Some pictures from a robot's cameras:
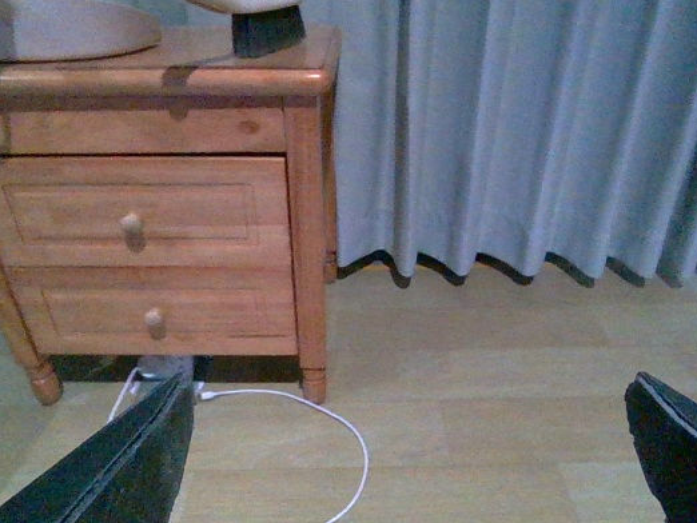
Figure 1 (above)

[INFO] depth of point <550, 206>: 44.0 inches
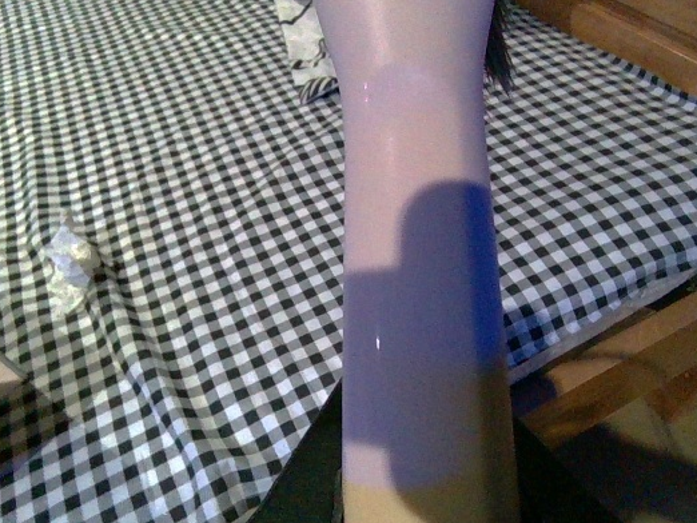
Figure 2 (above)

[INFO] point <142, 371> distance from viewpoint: 16.1 inches
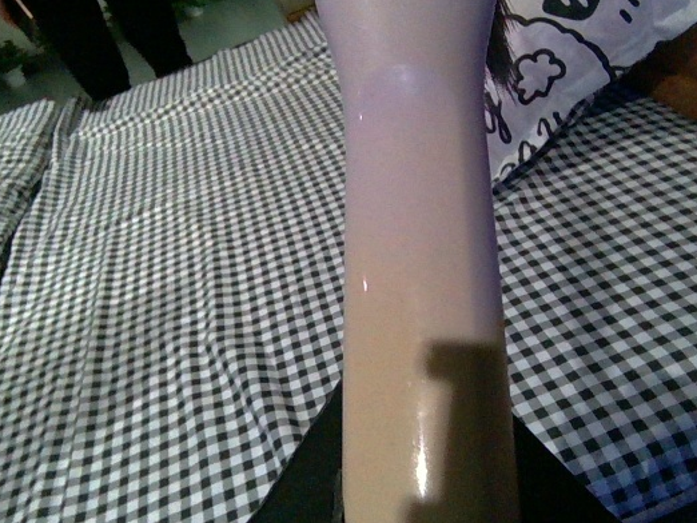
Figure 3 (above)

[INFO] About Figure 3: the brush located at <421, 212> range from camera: 3.1 inches
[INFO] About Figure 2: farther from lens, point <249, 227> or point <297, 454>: point <249, 227>
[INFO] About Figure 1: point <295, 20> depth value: 27.6 inches
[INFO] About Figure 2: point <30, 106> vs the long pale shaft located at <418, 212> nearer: the long pale shaft located at <418, 212>
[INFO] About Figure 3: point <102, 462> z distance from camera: 21.3 inches
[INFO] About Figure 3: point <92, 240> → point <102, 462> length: 18.5 inches
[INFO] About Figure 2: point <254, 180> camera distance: 22.1 inches
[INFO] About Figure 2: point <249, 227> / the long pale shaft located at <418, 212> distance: 17.8 inches
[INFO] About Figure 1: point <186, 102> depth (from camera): 22.9 inches
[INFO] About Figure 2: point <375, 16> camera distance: 3.3 inches
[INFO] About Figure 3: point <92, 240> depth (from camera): 35.6 inches
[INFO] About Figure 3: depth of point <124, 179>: 41.7 inches
